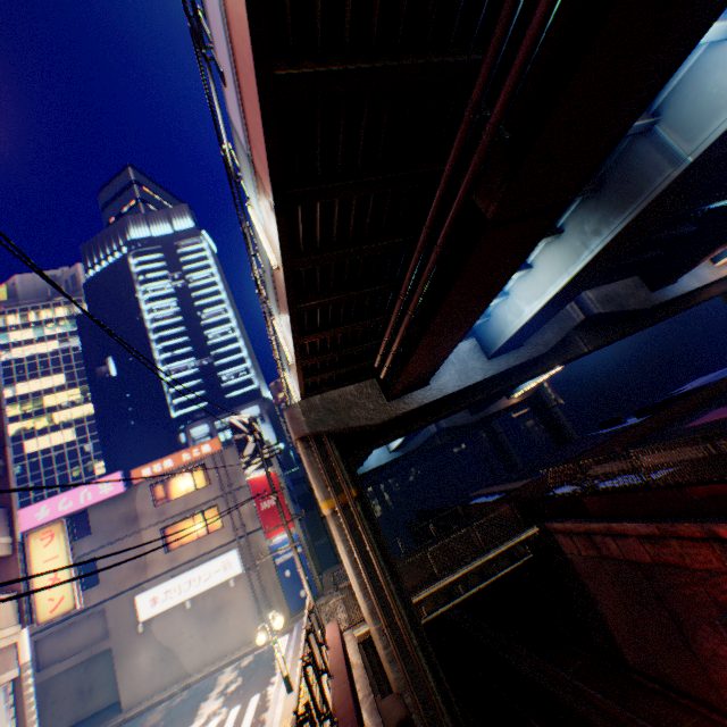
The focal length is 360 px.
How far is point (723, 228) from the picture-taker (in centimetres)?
1655

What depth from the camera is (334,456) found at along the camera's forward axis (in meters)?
15.1

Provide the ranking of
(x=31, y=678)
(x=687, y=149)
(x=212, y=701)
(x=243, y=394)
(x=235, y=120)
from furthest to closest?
(x=243, y=394)
(x=212, y=701)
(x=31, y=678)
(x=687, y=149)
(x=235, y=120)

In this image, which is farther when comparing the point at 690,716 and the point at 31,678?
the point at 31,678

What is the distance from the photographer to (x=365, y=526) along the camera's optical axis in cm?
1452

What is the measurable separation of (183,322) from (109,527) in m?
42.6

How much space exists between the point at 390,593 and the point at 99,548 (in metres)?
20.2

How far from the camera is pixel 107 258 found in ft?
206

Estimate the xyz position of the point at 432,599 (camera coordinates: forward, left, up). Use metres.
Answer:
(17.41, -3.29, -11.29)

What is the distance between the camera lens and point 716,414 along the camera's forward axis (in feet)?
71.2

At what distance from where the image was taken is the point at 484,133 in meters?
5.42

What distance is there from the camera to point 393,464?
139ft

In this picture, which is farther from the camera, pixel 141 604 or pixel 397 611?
pixel 141 604

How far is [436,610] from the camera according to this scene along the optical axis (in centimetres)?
1712

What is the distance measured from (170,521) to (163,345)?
4120 cm

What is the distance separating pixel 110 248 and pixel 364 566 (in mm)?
72472

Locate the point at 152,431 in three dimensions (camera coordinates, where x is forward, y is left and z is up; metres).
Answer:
(52.53, 30.45, -9.77)

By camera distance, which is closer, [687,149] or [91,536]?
[687,149]

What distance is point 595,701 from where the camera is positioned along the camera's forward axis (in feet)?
47.0

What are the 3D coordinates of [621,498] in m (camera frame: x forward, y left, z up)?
(12.45, -8.85, -4.61)

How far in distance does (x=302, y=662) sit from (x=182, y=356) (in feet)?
189

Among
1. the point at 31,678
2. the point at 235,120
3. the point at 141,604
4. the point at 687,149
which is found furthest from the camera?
the point at 141,604

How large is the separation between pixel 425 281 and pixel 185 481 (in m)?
24.1
